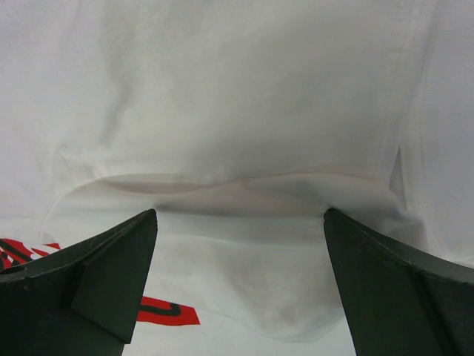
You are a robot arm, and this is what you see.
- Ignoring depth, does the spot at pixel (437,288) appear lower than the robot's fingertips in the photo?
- Yep
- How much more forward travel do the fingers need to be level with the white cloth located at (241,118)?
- 1.4 in
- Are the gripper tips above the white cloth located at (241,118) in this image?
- Nope
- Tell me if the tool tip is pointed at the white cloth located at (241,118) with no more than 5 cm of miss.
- Yep
